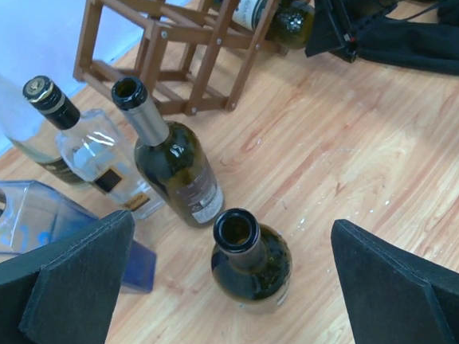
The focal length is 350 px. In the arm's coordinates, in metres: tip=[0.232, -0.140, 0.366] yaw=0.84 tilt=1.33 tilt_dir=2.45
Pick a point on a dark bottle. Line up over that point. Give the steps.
Dark bottle: at (250, 252)
Where the gripper would land: (261, 281)
Offset right in the picture ≈ -0.001 m
Offset up in the picture ≈ 0.006 m
Picture right, in the arm's axes = (cos(yaw), sin(yaw)) = (cos(0.84), sin(0.84)) = (0.667, 0.745)
Picture up, in the arm's axes = (-sin(yaw), cos(yaw)) = (-0.745, 0.667)
Move = offset right × picture right + offset up × picture up = -0.001 × (0.667, 0.745) + 0.006 × (-0.745, 0.667) = (-0.005, 0.003) m
Target = tip + move = (0.232, -0.140) + (-0.005, 0.003) = (0.227, -0.137) m
Length of the move = √((-0.005)² + 0.003²) = 0.006 m
Already lined up (within 0.02 m)? 0.006 < 0.02, so yes
